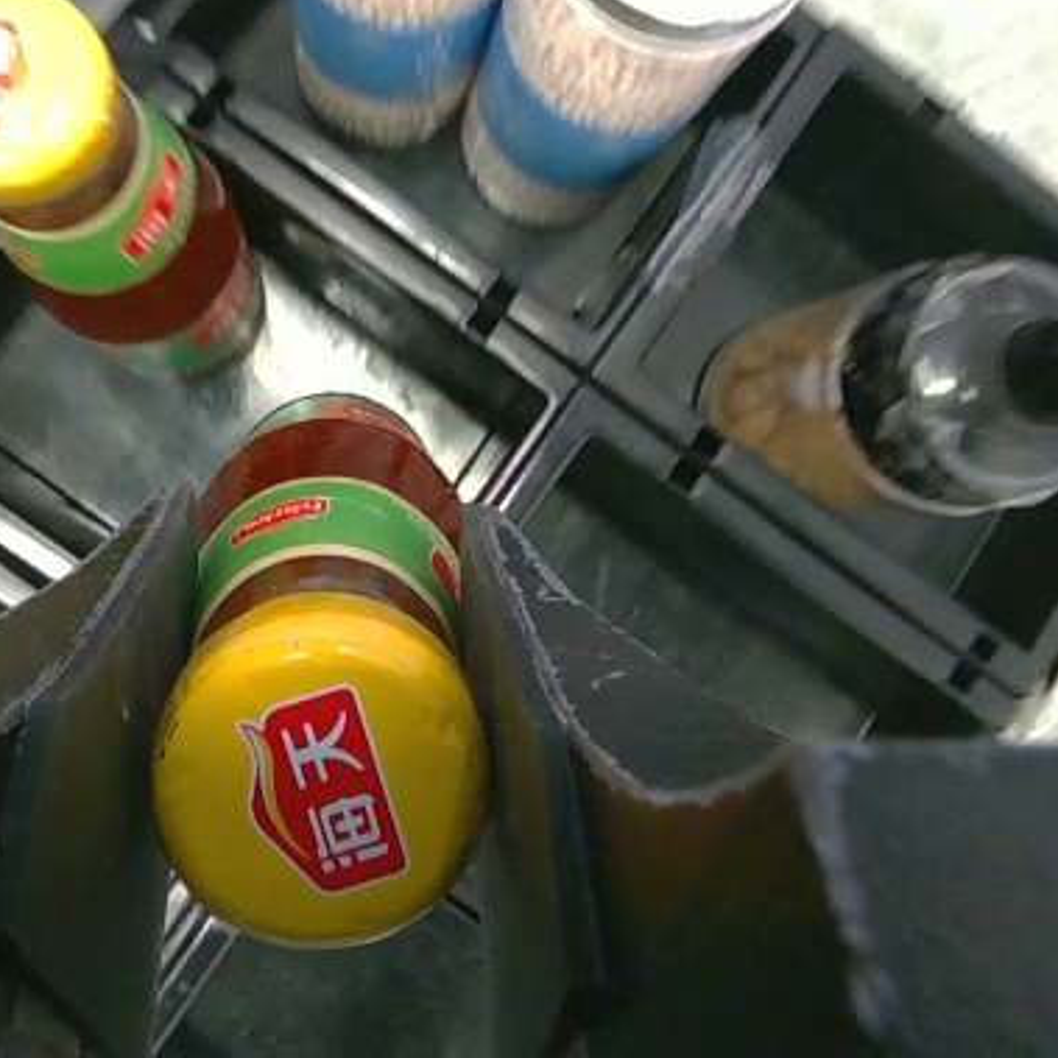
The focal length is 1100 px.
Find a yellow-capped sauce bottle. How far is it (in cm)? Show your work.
Position in the image: (322, 749)
Edges: (185, 669), (459, 669)
Apparent size = 459 − 185 = 274 px
Real size ≈ 2.6 cm
Depth = focal length × real size / apparent size = 1100 × 2.6 / 274 = 10.4 cm
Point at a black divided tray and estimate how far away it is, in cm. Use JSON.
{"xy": [880, 185], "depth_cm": 32.2}
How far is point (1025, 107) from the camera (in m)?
0.382
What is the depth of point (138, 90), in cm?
28.1
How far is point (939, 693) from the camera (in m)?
0.279
